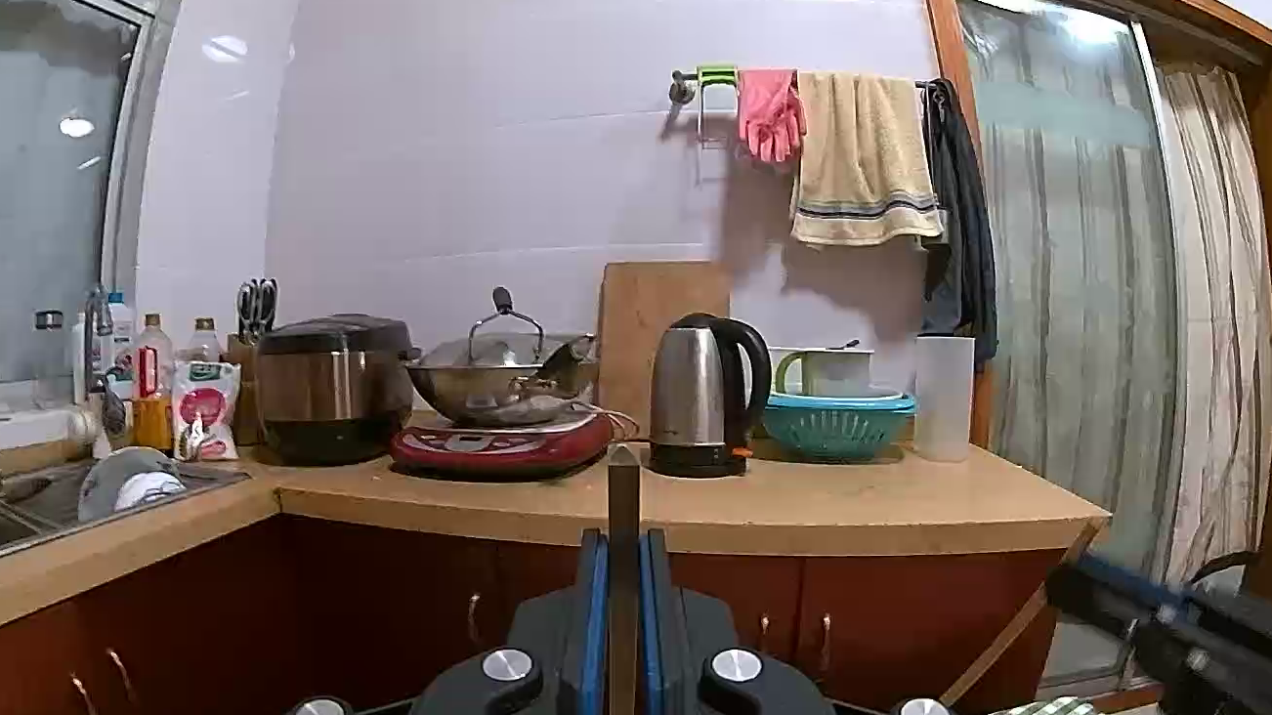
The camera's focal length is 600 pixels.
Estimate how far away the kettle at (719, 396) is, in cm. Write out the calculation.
True span ≈ 17.4 cm
Endpoints: (650, 390), (766, 401)
Span in the image = sqrt((766 - 650)^2 + (401 - 390)^2) = 117 px
Depth = focal length * true span / span in the image = 600 * 17.4 / 117 = 89.2 cm
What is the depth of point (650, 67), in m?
1.16
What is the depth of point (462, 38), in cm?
122.8
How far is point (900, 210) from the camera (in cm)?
99.6
